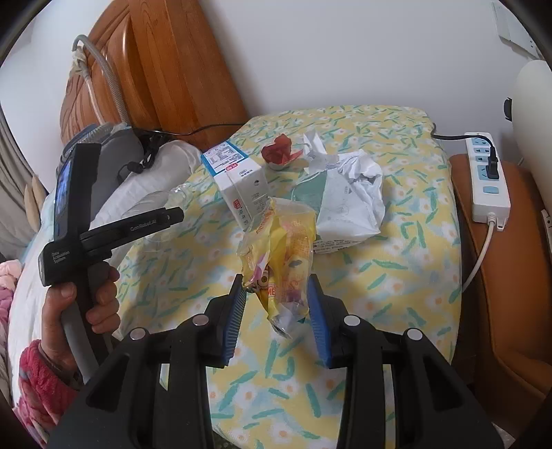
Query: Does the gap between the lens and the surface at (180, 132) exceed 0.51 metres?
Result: No
